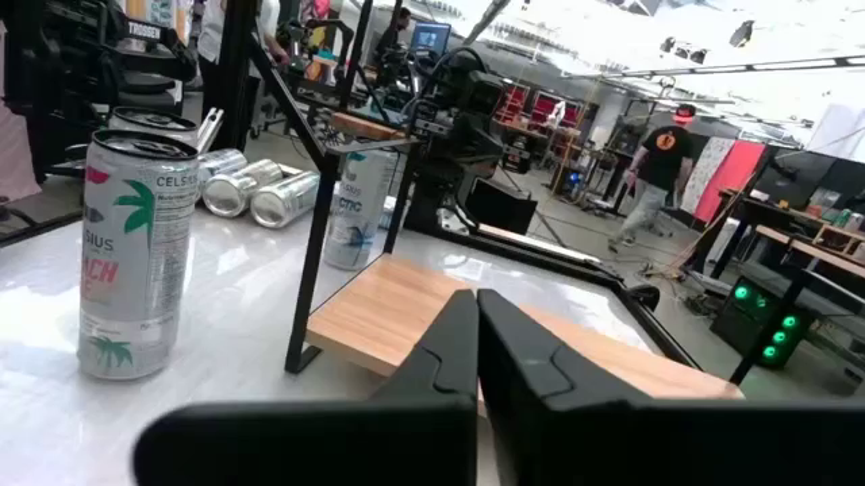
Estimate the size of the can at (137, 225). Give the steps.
Physical span ≈ 16.0 cm
Endpoints: (129, 378), (143, 134)
Span in pixels = sqrt((143 - 129)^2 + (378 - 134)^2) = 244 px
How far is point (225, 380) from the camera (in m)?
0.322
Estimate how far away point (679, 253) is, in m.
4.299
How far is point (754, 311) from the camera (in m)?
3.014
